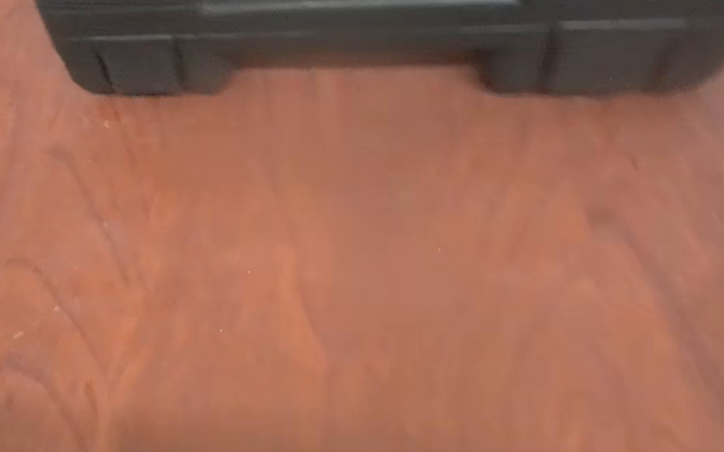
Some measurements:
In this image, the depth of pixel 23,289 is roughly 0.207 m.
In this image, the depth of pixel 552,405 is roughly 0.186 m.
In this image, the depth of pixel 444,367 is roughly 0.191 m.
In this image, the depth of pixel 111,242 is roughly 0.218 m.
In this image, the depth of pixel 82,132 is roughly 0.254 m.
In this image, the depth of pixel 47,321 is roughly 0.199 m.
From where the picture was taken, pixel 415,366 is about 0.190 m away.
